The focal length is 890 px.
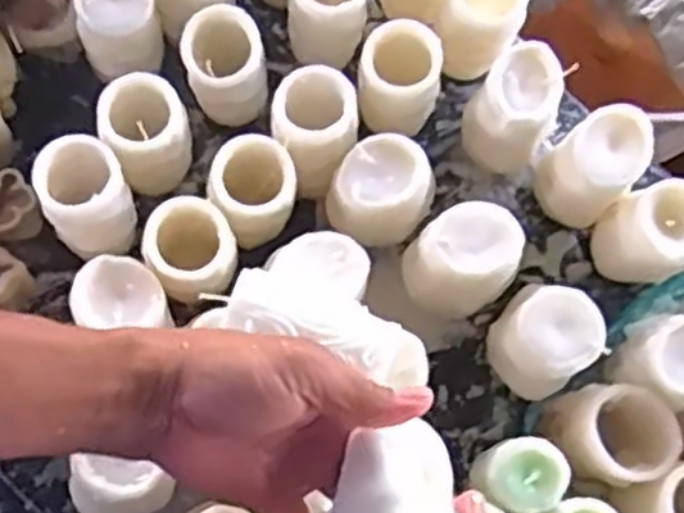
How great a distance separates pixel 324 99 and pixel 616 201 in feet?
0.758

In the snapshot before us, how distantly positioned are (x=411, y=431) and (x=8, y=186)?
0.379 m

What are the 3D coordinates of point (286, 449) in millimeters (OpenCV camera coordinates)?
(-27, 93, 427)

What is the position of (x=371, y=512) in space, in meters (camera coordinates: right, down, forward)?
(0.013, 0.114, 0.394)

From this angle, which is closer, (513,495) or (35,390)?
(35,390)

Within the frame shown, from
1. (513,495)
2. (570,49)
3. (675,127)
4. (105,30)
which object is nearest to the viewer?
(513,495)

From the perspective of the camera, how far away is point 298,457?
1.405 ft

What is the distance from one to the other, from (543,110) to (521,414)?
235 mm

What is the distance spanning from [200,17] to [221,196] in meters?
0.134

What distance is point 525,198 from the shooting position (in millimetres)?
745

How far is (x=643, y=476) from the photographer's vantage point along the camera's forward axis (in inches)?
24.41

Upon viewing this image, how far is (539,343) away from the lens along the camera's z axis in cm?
61.0

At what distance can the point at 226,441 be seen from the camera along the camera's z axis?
1.327 ft

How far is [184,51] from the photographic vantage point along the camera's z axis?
25.30 inches

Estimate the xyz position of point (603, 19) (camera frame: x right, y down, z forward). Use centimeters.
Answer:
(30.8, -27.9, 105.1)

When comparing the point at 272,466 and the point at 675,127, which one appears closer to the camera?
the point at 272,466

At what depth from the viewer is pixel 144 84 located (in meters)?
0.630

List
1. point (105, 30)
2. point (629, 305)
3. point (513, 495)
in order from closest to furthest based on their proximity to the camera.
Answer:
point (513, 495)
point (105, 30)
point (629, 305)

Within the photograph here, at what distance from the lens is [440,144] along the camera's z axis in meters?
0.753

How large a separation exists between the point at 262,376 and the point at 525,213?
0.412m

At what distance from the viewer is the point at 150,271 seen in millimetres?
607

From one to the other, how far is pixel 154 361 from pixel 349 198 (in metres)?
0.266

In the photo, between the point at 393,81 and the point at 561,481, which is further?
the point at 393,81
